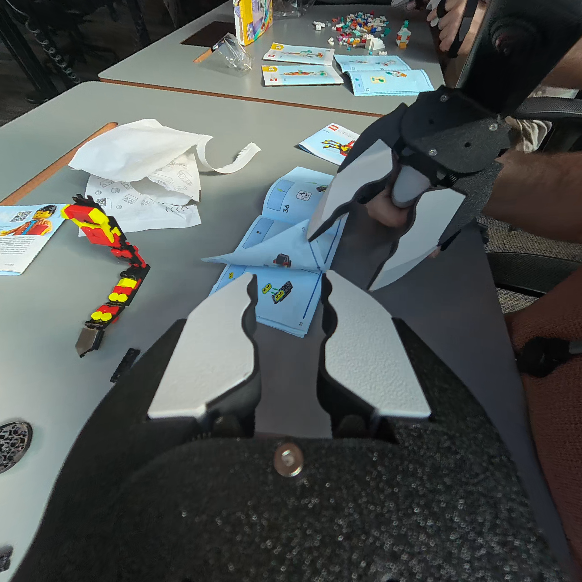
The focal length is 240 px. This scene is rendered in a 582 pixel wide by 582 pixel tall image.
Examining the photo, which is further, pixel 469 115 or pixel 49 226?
pixel 49 226

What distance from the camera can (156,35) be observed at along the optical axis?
114.26 inches

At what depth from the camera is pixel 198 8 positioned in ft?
9.62

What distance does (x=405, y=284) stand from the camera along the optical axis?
0.26 meters

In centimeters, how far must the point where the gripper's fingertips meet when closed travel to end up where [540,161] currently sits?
29.2

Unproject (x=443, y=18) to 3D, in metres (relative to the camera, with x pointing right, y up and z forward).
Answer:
(0.345, 0.615, 0.551)

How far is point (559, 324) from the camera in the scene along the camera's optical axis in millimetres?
199

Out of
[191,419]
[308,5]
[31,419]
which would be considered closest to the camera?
[191,419]

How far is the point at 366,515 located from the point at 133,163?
0.36 metres

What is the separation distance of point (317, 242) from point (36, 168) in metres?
0.42

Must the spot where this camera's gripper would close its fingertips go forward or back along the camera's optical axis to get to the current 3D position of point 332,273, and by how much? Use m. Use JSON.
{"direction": "back", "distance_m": 0.021}

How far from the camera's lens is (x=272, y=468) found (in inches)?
1.89

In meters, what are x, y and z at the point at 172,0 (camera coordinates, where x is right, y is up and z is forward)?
(-1.272, 3.131, 2.632)

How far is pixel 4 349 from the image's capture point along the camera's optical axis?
0.21 meters

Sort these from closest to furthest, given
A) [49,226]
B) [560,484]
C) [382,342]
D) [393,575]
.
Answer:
1. [393,575]
2. [382,342]
3. [560,484]
4. [49,226]

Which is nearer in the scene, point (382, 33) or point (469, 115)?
point (469, 115)

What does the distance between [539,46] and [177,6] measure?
422.9 cm

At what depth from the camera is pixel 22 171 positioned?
0.35 m

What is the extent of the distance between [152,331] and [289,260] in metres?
0.14

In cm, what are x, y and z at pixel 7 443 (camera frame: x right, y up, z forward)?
(-19.8, -10.6, 17.1)

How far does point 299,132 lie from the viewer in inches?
16.83

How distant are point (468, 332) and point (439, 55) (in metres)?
0.86

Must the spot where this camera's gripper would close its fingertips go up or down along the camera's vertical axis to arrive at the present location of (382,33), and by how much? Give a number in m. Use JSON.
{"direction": "up", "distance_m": 0.798}

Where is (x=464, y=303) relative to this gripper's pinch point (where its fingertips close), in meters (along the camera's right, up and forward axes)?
(0.176, -0.022, 0.104)

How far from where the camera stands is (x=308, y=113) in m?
0.47

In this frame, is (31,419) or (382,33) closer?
(31,419)

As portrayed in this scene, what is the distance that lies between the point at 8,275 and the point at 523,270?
703mm
